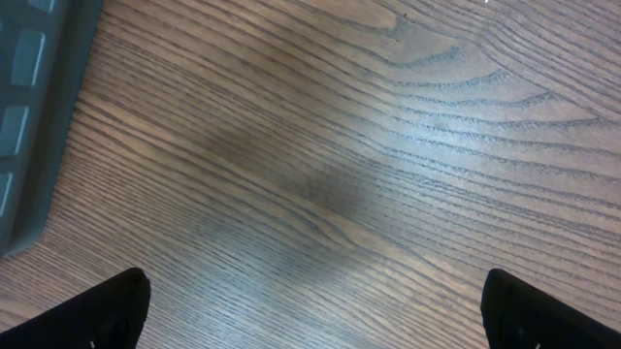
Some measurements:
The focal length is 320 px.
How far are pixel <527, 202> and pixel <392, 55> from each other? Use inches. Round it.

5

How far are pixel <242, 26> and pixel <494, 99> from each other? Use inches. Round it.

6

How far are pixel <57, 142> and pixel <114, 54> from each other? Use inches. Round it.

3

